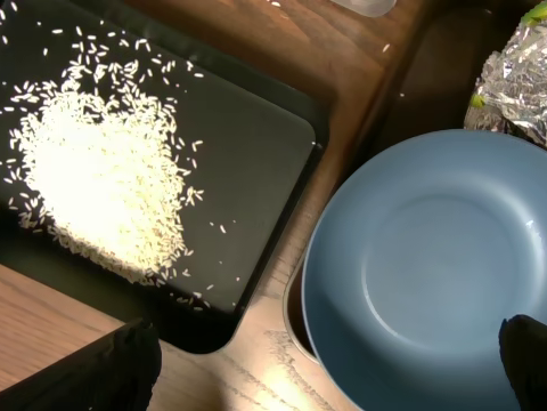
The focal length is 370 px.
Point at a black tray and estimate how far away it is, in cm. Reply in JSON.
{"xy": [258, 121], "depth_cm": 27.1}
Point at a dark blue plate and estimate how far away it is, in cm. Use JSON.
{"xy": [463, 241], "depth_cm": 27.7}
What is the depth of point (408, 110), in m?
0.273
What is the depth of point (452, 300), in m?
0.281
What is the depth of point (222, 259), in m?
0.279
